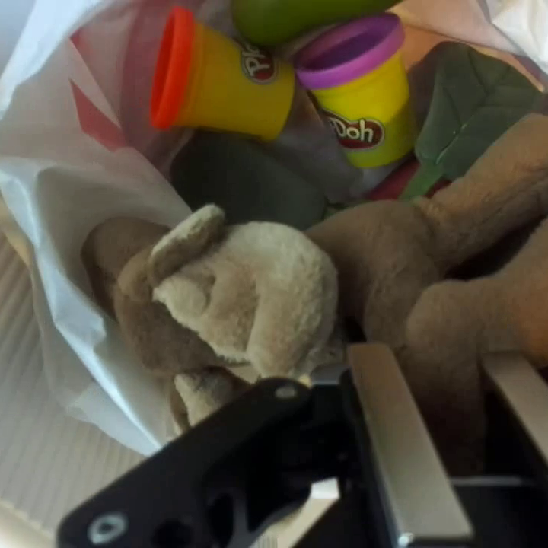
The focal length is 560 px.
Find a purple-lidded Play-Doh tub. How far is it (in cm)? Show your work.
Position in the image: (350, 69)
Edges: (318, 103), (408, 84)
Size in pixels = sqrt((408 - 318)**2 + (103 - 84)**2) = 92 px
Physical size ~ 4.0 cm
Distance = focal length * physical size / size in pixels = 560 * 4.0 / 92 = 24.3 cm
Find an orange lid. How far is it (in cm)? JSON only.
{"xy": [170, 78], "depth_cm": 21.7}
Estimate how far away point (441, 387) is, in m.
0.122
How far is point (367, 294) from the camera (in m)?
0.148
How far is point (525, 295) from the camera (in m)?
0.120
